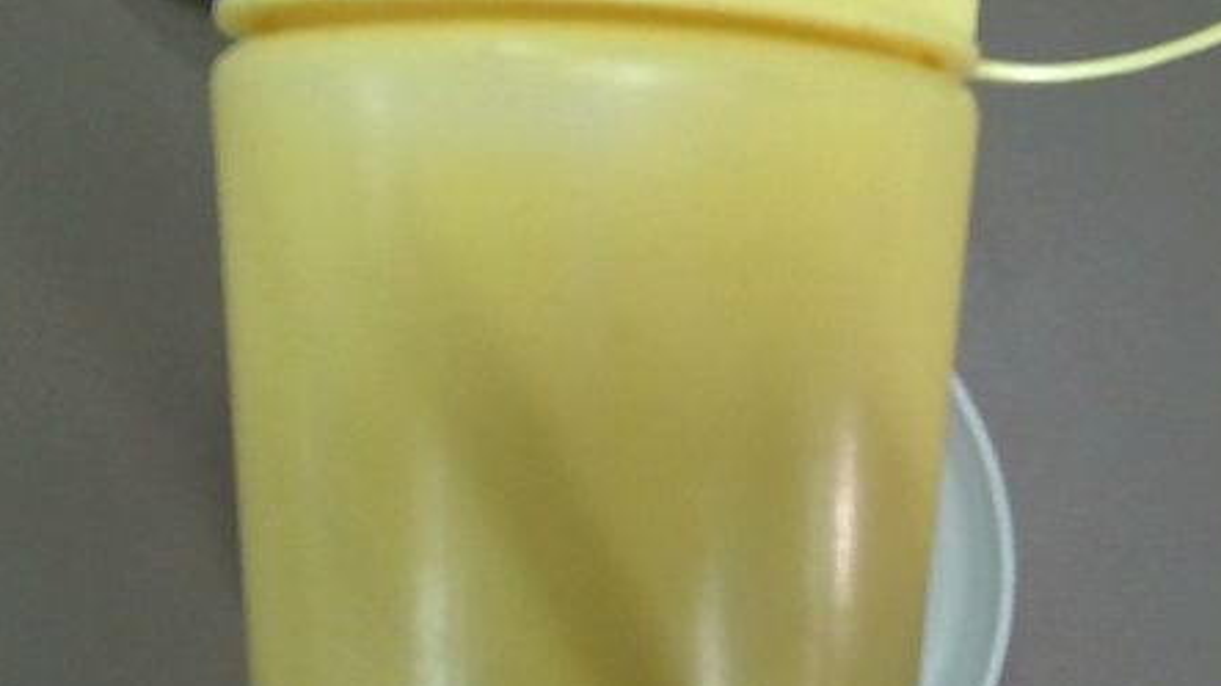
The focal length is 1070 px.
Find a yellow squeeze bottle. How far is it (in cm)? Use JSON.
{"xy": [599, 108], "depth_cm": 7.0}
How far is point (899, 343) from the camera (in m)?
0.084
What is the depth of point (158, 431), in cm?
30.2
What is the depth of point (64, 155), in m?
0.292
